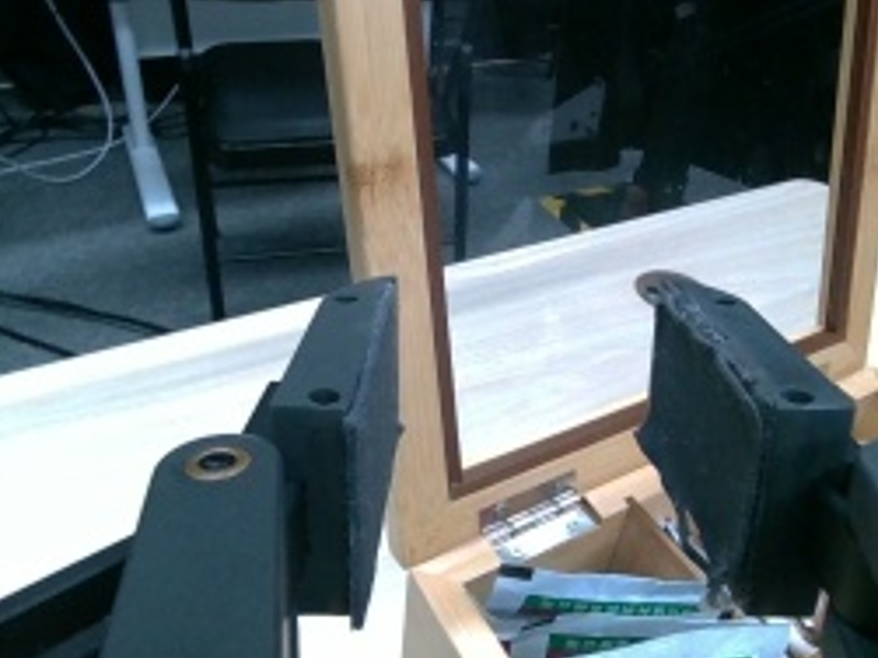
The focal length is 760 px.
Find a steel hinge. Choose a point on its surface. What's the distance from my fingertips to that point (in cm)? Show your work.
Where the fingertips would meet: at (529, 354), depth: about 11.4 cm
Steel hinge: at (543, 516), depth: about 25.1 cm
Forward = object depth - fingertip depth = 25.1 - 11.4 = 13.7 cm
Right of the fingertips: about 1.7 cm
Down from the fingertips: about 6.2 cm
Straight-line distance = sqrt(forward^2 + right^2 + down^2) = sqrt(13.7^2 + 1.7^2 + 6.2^2) = 15.1 cm
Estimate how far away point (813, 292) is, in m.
0.317
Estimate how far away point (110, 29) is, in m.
1.833
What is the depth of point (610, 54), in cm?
22.7
